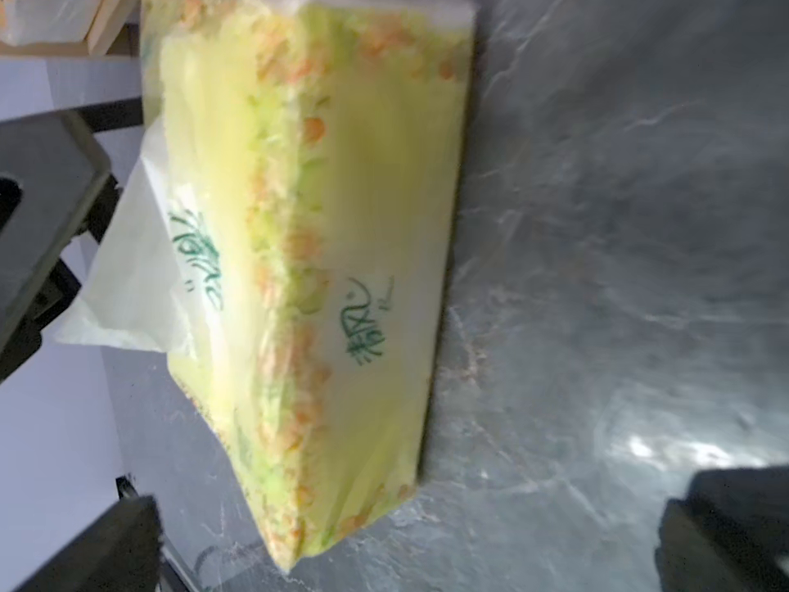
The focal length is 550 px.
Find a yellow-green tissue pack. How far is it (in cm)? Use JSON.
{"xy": [272, 253], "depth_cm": 10.5}
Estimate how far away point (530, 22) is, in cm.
10.4
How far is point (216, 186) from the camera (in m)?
0.117
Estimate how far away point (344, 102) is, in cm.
9.8
